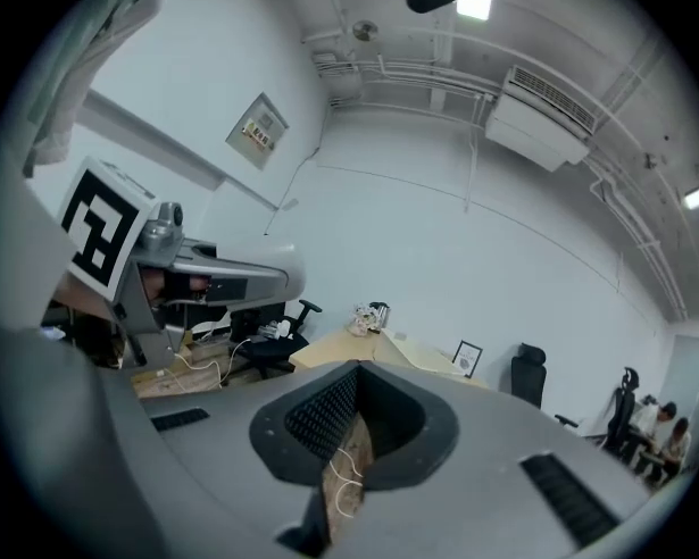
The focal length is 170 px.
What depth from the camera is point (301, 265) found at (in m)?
0.194

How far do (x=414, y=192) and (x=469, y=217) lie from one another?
579mm

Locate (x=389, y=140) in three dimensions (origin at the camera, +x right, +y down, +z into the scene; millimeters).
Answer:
(432, -1564, 1585)

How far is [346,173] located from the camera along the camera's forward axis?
169.1 centimetres

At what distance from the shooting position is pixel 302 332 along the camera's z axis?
1.687 metres

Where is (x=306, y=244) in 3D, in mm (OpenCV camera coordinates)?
(-450, -360, 1744)

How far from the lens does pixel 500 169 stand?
125.2 cm

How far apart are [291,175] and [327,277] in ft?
4.008

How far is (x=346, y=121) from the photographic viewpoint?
174.3 cm

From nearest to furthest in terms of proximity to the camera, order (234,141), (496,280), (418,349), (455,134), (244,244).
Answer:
(244,244)
(418,349)
(234,141)
(496,280)
(455,134)

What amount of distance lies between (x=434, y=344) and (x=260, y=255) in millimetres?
1570

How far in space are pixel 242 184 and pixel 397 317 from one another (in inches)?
71.40

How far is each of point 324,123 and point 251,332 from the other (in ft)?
8.078

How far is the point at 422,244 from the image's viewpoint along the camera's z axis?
1.445 m

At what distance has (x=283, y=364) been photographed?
1.359m

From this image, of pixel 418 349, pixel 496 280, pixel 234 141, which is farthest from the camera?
pixel 496 280

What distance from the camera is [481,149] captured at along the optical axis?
1310mm

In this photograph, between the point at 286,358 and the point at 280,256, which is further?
the point at 286,358

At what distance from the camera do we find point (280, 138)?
1.362 meters

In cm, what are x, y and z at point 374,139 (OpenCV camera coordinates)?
(27.2, -160.7, 163.0)

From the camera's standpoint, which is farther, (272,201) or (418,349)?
(272,201)

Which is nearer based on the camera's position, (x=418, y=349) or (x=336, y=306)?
(x=418, y=349)

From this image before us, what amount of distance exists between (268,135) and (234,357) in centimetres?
202.8
